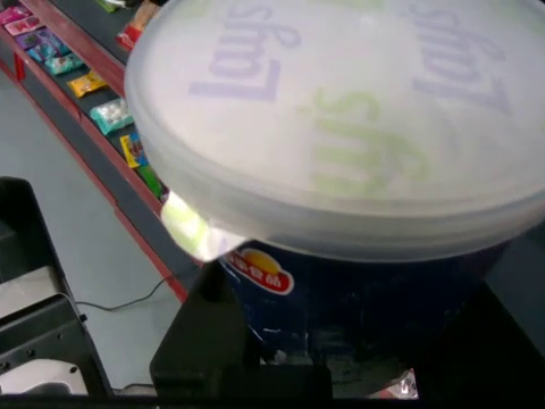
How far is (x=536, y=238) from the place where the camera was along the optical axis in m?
0.34

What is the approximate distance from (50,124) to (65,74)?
0.65 meters

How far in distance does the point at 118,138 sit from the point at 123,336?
0.65 m

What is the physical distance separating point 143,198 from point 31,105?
1.37 metres

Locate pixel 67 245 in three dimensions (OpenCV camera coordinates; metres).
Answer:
(-0.768, 0.157, 1.464)

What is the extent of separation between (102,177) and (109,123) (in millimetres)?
501

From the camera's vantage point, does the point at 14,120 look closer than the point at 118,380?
No

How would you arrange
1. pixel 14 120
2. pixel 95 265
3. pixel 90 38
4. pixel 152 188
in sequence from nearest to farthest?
pixel 90 38 < pixel 152 188 < pixel 95 265 < pixel 14 120

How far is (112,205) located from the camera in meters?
1.50

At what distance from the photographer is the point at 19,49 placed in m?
1.39

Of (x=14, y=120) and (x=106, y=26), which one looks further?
(x=14, y=120)

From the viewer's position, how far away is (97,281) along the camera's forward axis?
137.1 cm

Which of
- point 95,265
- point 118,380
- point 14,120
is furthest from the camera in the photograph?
point 14,120

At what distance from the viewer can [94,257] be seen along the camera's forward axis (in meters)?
1.42

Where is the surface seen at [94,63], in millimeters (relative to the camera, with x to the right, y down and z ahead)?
(-284, -227, 622)

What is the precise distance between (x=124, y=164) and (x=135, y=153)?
1.77 inches

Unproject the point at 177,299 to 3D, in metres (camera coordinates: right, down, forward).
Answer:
(-0.321, 0.325, 1.302)

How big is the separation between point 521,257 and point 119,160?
3.180 ft

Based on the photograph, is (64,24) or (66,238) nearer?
(64,24)

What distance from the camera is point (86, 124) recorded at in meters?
1.17

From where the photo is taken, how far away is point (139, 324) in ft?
4.18

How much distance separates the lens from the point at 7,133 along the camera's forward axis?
1.85m

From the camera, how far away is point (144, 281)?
1345mm
